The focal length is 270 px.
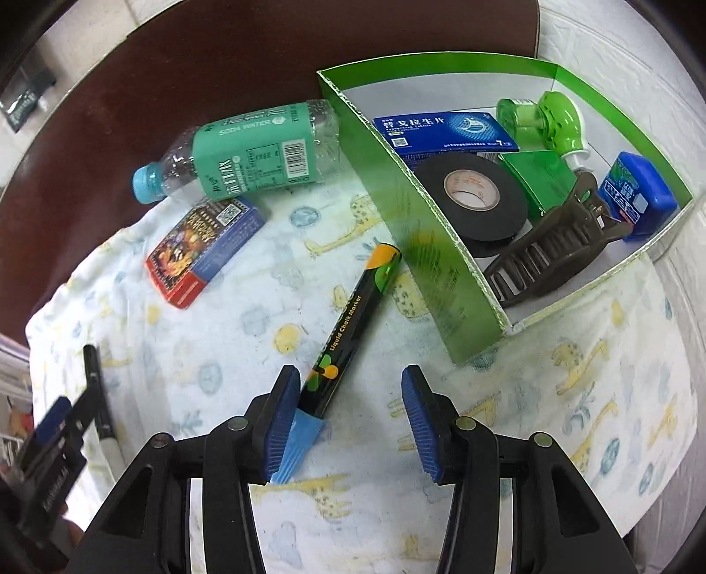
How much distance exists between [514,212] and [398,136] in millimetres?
96

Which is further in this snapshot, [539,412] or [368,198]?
[368,198]

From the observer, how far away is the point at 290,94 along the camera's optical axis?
15.5 cm

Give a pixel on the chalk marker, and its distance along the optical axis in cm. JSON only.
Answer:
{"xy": [348, 327], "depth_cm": 12.8}

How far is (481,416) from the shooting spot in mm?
114

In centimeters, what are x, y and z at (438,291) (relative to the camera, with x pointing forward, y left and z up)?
(11.0, -3.7, 0.5)

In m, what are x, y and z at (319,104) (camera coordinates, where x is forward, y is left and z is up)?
(0.140, 0.020, 0.126)

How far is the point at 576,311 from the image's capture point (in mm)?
121

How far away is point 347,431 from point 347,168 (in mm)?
173

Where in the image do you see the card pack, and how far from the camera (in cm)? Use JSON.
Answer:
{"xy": [203, 247], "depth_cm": 15.7}

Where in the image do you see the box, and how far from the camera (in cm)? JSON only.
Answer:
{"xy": [424, 247], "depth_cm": 10.6}

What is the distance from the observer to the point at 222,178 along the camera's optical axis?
142mm

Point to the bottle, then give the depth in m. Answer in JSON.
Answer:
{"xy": [247, 141], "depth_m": 0.130}

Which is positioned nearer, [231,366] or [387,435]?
[387,435]

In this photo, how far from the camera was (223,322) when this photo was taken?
153 mm

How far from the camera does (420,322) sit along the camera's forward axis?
0.14 m

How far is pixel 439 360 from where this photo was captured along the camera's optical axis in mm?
128

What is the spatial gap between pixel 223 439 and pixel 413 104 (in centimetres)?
25.8

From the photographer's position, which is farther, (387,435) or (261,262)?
(261,262)

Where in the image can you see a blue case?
(634, 199)

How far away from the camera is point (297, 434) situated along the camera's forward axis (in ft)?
0.36

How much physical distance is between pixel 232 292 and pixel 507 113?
0.786 ft
